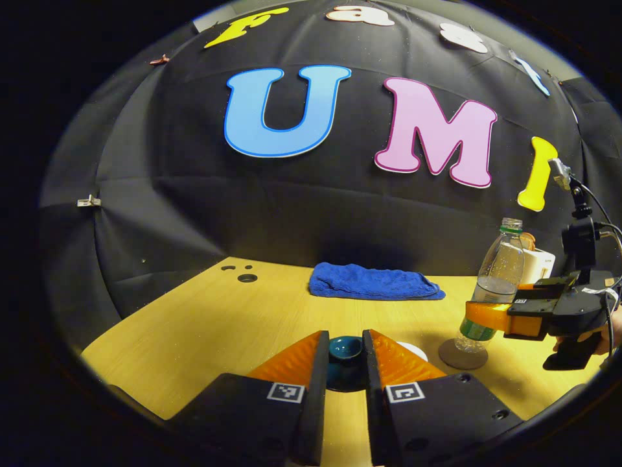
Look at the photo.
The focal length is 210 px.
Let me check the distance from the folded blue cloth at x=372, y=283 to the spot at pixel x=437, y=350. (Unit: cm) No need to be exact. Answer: Somewhere around 29 cm.
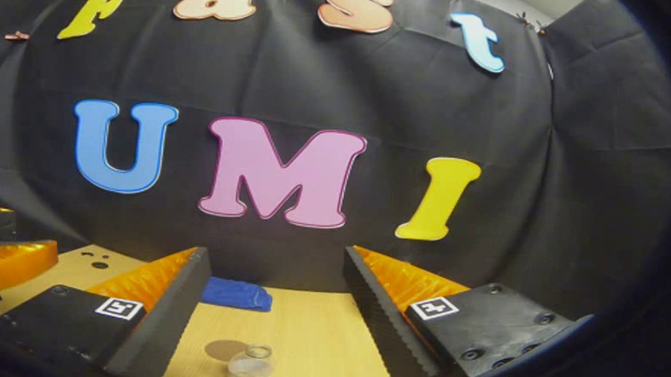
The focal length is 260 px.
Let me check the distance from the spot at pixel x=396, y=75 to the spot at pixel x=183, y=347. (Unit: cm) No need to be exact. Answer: Somewhere around 86 cm.
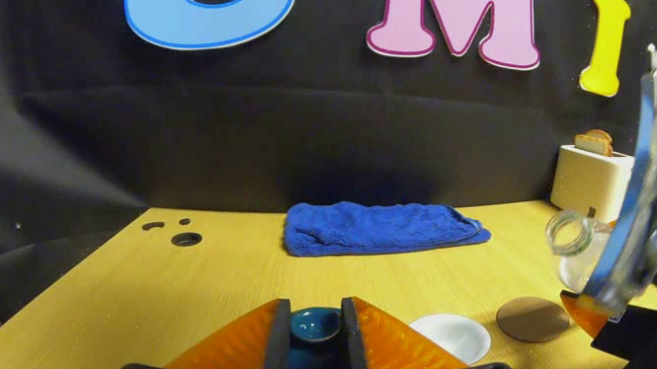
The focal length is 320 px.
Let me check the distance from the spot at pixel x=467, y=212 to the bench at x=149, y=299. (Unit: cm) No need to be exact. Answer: Somewhere around 61 cm.
